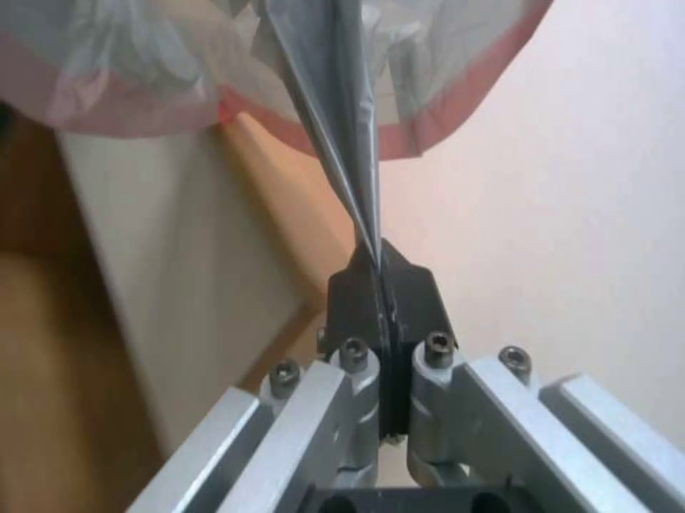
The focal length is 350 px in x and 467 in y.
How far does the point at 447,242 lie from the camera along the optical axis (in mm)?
361

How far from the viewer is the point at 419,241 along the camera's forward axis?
36.5 centimetres

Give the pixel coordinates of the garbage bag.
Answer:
[342,85]

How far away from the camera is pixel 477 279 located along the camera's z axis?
0.352 meters

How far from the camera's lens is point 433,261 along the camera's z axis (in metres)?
0.361

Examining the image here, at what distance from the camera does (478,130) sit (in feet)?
1.246

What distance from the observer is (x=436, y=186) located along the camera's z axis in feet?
1.239

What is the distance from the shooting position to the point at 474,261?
0.355 metres

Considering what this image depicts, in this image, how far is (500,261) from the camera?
0.356 metres
